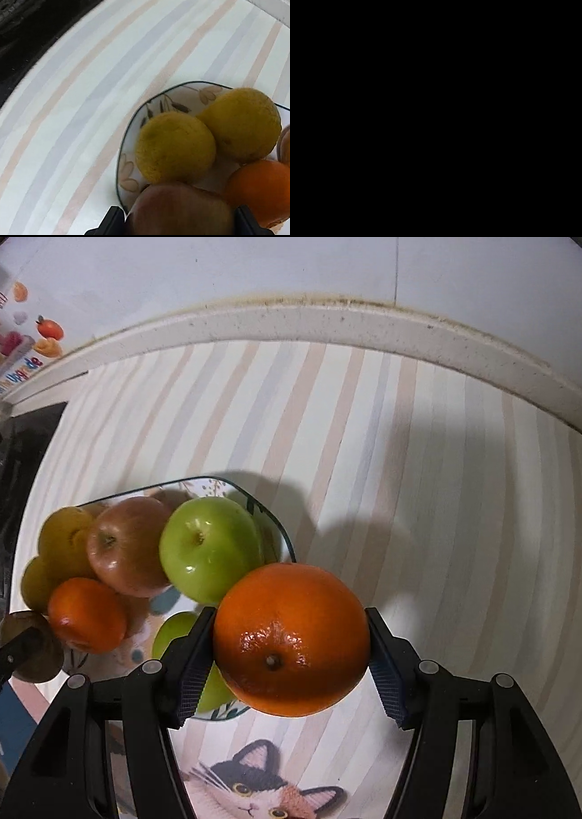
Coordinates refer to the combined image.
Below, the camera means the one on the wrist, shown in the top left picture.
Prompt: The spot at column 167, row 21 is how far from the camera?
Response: 10 in.

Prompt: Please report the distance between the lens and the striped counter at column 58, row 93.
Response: 8 in.

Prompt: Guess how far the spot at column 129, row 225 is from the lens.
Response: 3 in.

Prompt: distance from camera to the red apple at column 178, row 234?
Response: 3 in.

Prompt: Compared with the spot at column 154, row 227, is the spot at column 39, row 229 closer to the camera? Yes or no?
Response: No.

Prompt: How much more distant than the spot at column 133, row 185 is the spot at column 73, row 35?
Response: 3 in.

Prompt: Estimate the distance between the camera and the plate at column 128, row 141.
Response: 6 in.

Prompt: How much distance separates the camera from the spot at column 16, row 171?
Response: 7 in.

